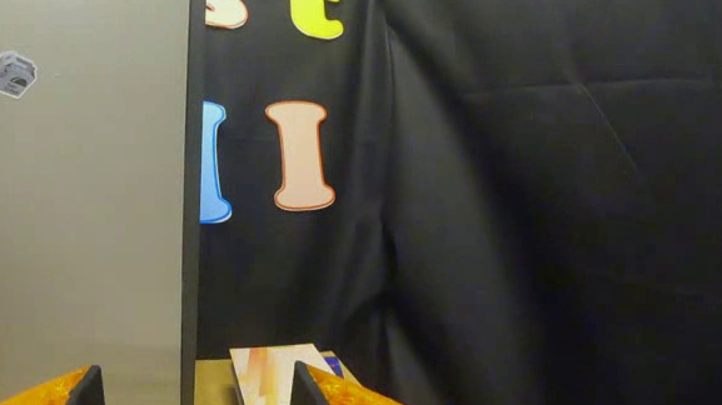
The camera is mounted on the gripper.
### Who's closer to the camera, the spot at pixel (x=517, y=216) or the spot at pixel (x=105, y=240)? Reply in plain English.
Comparing the spot at pixel (x=517, y=216) with the spot at pixel (x=105, y=240), the nearer to the camera is the spot at pixel (x=105, y=240).

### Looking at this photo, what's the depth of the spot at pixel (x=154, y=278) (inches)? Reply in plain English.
The spot at pixel (x=154, y=278) is at a depth of 12.6 inches.

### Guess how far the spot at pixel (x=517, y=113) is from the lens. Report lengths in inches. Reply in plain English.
The image puts the spot at pixel (x=517, y=113) at a depth of 31.9 inches.

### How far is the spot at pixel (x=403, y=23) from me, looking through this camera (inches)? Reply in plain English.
The depth of the spot at pixel (x=403, y=23) is 42.0 inches.

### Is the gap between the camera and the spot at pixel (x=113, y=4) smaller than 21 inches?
yes

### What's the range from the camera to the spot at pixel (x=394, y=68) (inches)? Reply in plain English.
The distance between the lens and the spot at pixel (x=394, y=68) is 43.6 inches.

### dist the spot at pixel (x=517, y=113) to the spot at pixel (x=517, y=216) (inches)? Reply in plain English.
Measured point to point, the spot at pixel (x=517, y=113) and the spot at pixel (x=517, y=216) are 9.4 inches apart.

